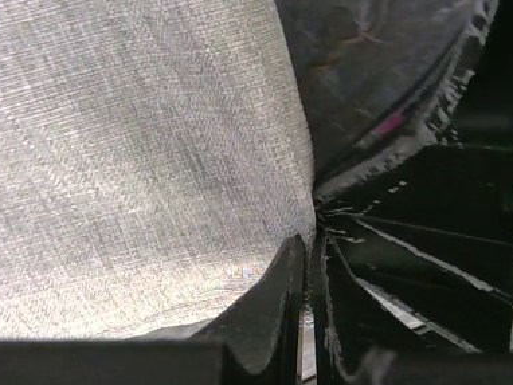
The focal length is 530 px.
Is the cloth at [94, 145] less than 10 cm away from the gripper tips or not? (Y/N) Y
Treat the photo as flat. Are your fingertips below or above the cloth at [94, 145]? below
